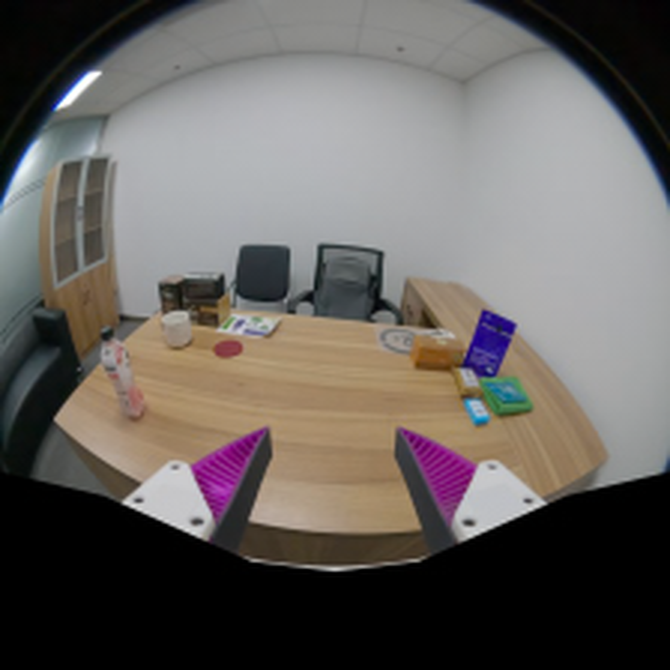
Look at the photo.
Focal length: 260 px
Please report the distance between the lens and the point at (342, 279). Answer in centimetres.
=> 149.6 cm
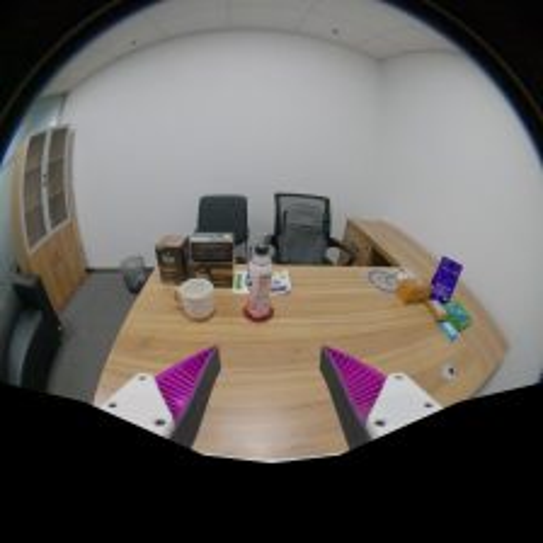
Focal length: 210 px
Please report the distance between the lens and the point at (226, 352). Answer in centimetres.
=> 48.0 cm
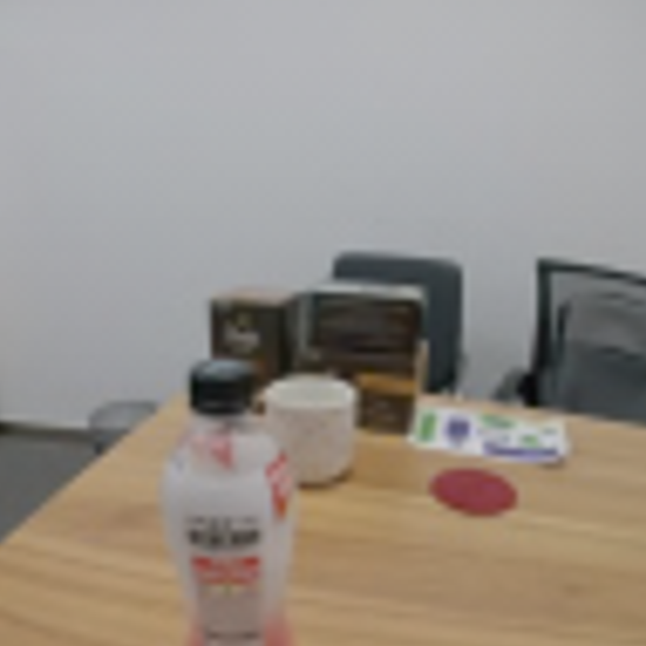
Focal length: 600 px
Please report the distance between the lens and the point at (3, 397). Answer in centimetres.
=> 242.2 cm
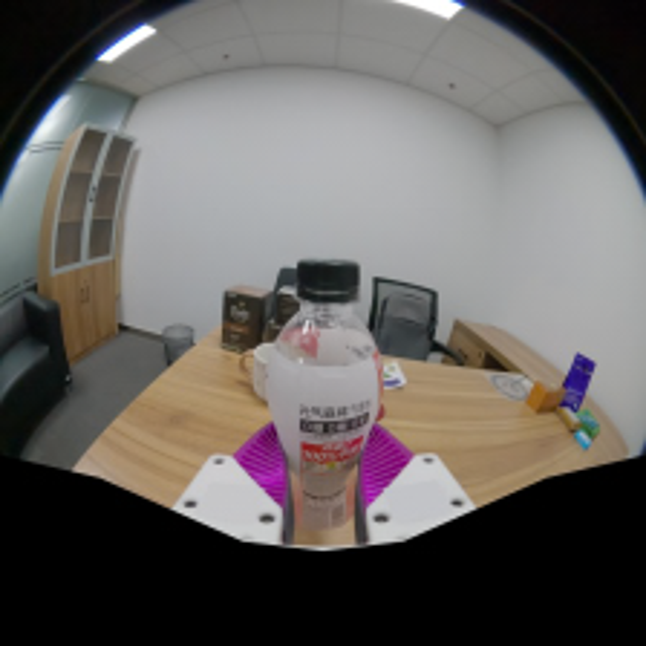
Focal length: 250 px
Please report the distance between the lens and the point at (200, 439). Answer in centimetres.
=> 31.0 cm
